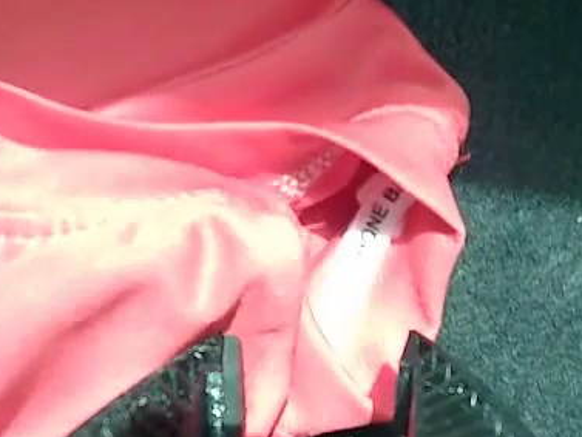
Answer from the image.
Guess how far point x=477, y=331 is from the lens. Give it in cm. Seen from the camera, point x=477, y=331 lies at a depth of 17.2 cm.
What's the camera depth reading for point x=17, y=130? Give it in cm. The range from the camera to point x=17, y=130 is 14.7 cm.
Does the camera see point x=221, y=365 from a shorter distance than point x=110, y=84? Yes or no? Yes.
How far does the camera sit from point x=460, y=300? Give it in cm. From the viewpoint of this photo, point x=460, y=300 is 17.1 cm away.
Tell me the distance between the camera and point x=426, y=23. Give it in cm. In this image, the depth of point x=426, y=23 is roughly 17.1 cm.
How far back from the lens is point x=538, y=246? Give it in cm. Judging by eye, point x=538, y=246 is 17.1 cm from the camera.
